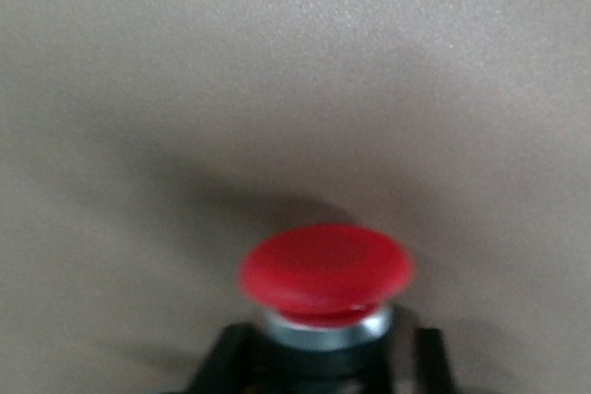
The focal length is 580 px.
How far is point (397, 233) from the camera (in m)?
0.153
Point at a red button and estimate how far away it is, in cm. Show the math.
Position in the image: (322, 275)
Endpoints: (241, 275), (411, 275)
Size in the image = 411 - 241 = 170 px
Actual size ≈ 4.0 cm
Distance = focal length · actual size / size in the image = 580 · 4.0 / 170 = 13.6 cm
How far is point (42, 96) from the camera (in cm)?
14.3
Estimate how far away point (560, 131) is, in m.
0.150
